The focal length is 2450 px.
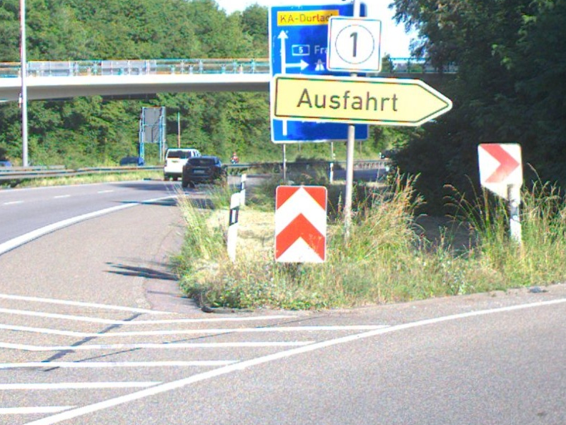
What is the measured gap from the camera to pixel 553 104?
5538 cm

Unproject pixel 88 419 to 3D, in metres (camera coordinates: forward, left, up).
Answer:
(14.25, 1.14, -1.20)

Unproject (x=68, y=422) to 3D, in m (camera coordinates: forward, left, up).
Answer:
(14.13, 1.24, -1.21)

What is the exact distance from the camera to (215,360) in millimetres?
18386

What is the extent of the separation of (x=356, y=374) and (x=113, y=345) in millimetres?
2474

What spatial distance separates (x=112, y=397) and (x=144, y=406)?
18.6 inches

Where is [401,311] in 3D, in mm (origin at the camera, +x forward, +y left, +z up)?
(24100, -1166, -969)

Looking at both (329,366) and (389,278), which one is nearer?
(329,366)

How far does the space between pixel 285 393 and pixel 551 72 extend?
44.2m

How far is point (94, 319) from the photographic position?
22.4 meters

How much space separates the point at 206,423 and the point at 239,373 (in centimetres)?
305

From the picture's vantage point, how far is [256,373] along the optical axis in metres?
17.7

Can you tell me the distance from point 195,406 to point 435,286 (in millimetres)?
10637

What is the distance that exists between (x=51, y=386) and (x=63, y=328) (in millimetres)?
5118

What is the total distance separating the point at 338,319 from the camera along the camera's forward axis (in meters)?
22.8

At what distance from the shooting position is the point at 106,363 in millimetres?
17785

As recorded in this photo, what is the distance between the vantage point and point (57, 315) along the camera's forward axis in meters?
23.1

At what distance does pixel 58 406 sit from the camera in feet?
49.3

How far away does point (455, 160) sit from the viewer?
2770 inches
